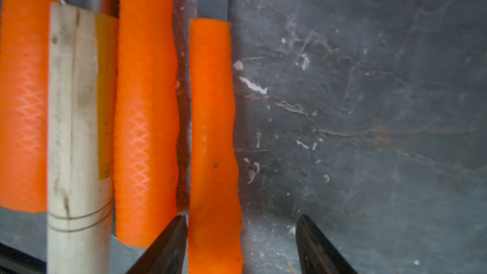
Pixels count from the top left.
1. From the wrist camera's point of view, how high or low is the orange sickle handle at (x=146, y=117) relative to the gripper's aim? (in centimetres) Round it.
6cm up.
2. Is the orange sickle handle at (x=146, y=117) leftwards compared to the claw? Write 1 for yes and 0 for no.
1
